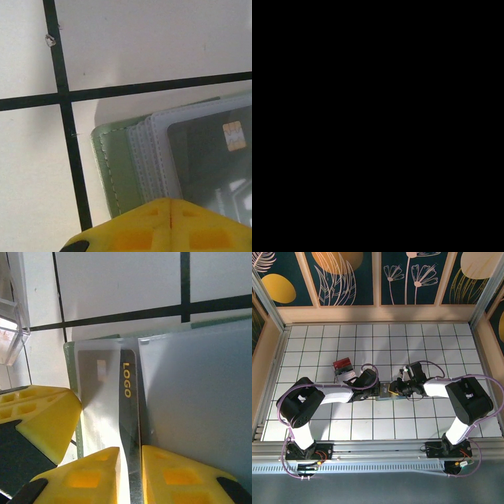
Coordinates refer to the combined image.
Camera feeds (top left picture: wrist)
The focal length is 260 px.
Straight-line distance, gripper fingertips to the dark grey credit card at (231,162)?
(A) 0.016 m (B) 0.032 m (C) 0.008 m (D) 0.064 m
(B)
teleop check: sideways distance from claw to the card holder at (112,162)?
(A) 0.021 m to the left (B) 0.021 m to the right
(A)
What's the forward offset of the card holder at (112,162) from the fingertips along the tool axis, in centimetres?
1.1 cm.
